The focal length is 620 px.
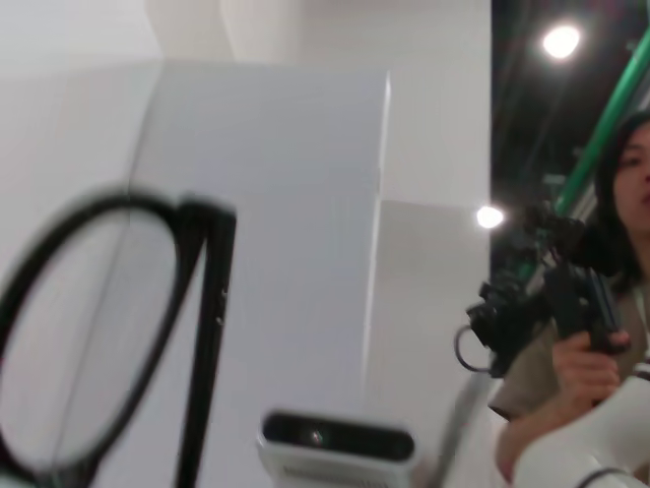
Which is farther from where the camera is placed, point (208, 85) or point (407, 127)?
point (407, 127)

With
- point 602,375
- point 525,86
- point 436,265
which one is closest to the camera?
point 602,375

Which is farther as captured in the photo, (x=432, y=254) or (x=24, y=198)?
(x=432, y=254)

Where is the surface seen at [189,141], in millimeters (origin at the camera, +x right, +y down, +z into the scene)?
(-198, -162, 956)

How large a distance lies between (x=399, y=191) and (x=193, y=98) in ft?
4.052

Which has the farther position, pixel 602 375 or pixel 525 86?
pixel 525 86

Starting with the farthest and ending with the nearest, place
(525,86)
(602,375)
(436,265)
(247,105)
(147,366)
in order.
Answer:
(525,86), (436,265), (247,105), (147,366), (602,375)

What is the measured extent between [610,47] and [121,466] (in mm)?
3705

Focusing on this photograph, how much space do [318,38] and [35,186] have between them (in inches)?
73.81

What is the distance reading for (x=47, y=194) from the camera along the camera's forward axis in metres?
0.731

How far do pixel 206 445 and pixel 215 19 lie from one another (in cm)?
91.9

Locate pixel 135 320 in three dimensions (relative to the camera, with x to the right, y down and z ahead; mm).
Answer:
(-244, 99, 832)

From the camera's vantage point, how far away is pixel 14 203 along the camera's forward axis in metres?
0.675

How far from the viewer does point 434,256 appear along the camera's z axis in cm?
202.2

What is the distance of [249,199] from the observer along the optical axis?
0.910 meters

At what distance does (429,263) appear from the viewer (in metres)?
2.010

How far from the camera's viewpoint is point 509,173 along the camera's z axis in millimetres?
4508

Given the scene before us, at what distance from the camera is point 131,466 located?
2.481 ft

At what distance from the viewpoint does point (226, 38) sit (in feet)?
4.589

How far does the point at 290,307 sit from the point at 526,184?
4015 millimetres

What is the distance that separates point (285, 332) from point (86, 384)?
10.25 inches

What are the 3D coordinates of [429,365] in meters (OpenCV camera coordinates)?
(0.329, 0.352, 1.839)

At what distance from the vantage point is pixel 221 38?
136.8 cm
